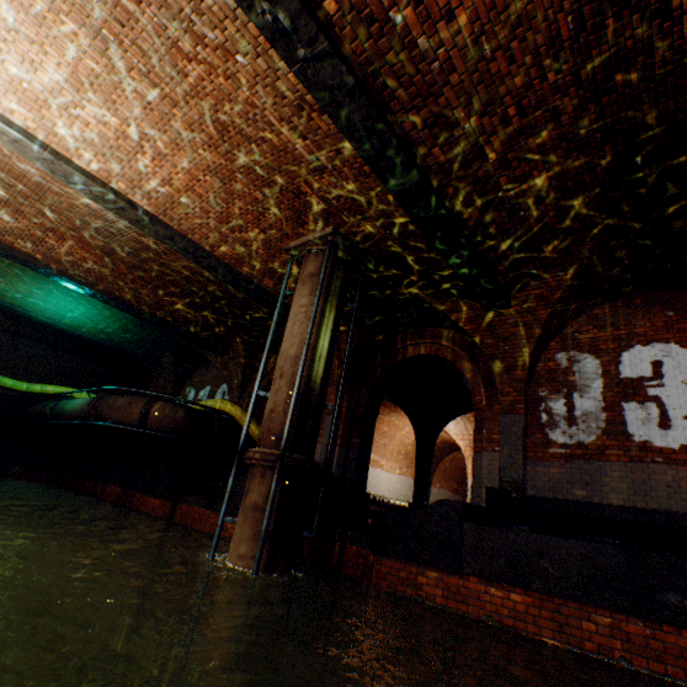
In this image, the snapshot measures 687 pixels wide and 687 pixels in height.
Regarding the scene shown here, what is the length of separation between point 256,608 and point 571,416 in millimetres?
6519

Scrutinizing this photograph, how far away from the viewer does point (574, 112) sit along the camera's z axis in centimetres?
480

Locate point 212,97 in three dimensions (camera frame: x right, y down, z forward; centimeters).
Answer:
(-182, -342, 550)

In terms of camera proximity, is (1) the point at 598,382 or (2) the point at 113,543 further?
(2) the point at 113,543

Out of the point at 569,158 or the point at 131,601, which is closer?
the point at 569,158

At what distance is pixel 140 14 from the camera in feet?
15.2

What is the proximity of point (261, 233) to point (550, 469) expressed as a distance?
739cm

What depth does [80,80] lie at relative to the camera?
5.61 meters

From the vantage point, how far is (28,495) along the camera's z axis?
51.5 ft

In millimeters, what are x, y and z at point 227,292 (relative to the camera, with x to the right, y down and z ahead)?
(-3150, -1397, 10760)

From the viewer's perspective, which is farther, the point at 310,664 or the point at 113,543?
the point at 113,543

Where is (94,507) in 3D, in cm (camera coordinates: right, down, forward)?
(-858, 566, 1375)

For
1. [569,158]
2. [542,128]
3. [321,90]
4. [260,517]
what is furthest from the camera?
[260,517]

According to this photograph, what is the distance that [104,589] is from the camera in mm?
11362

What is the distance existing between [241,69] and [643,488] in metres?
8.78

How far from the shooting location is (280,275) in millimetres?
9239

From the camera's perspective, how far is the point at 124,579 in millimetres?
10924

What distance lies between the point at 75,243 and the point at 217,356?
246 inches

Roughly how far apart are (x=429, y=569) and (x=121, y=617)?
9022 mm

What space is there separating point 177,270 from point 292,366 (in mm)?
5181

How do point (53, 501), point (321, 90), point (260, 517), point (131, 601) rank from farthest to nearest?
1. point (53, 501)
2. point (131, 601)
3. point (260, 517)
4. point (321, 90)

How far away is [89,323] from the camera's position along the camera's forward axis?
14.9m

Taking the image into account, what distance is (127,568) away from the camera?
11.1m
